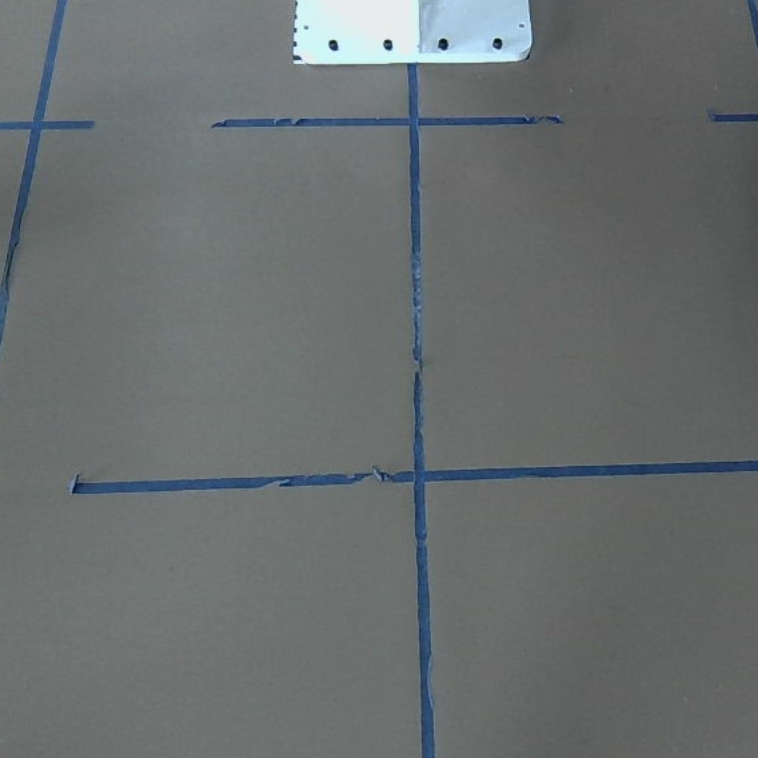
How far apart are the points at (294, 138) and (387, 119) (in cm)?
10.3
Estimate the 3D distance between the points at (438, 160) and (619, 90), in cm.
22.4
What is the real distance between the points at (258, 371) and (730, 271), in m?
0.480
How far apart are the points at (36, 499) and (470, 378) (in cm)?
40.2
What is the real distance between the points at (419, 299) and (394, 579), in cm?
27.7
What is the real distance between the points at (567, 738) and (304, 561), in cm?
26.6
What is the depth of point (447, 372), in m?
0.878
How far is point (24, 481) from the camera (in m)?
0.817
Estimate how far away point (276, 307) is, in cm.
89.6
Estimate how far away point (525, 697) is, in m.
0.760
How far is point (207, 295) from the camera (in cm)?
89.7
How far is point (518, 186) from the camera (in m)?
0.969
